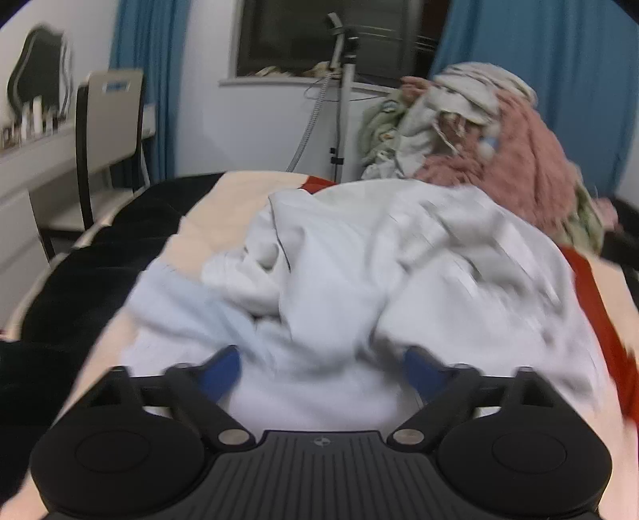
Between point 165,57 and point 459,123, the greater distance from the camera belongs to point 165,57.
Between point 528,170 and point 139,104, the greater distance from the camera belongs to point 139,104.
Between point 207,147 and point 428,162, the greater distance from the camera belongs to point 207,147.
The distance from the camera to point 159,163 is 1416 mm.
